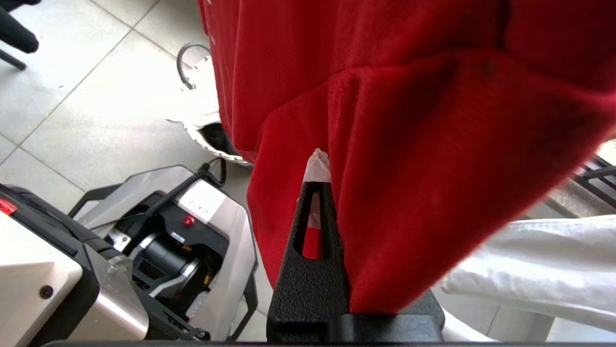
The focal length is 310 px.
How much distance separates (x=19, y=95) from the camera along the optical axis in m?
1.162

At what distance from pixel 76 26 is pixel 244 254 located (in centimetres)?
111.5

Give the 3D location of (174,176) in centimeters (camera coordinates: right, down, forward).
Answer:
(-37.3, 0.8, 87.4)

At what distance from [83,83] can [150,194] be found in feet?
2.044

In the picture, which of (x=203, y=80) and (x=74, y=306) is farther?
(x=203, y=80)

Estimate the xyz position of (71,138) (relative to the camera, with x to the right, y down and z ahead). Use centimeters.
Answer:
(-85.5, -12.8, 113.3)

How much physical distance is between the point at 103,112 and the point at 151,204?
50.0 centimetres

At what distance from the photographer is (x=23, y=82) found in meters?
1.171

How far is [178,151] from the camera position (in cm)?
111.6

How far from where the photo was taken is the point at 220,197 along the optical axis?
876 millimetres

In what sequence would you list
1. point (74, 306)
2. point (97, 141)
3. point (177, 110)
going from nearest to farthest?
point (74, 306)
point (177, 110)
point (97, 141)

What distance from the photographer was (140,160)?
111.2cm

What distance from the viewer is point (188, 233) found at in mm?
890

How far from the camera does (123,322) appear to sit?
277 mm

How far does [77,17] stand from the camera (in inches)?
48.00

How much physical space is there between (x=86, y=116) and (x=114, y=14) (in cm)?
41.7

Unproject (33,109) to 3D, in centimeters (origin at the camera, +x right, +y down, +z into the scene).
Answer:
(-101.0, -23.3, 115.2)

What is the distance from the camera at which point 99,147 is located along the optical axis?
1126 mm

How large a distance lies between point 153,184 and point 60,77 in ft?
2.274

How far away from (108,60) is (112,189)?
573mm

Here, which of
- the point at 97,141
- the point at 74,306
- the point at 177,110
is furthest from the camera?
the point at 97,141

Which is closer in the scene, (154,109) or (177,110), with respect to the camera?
(177,110)

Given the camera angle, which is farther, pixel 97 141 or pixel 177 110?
pixel 97 141
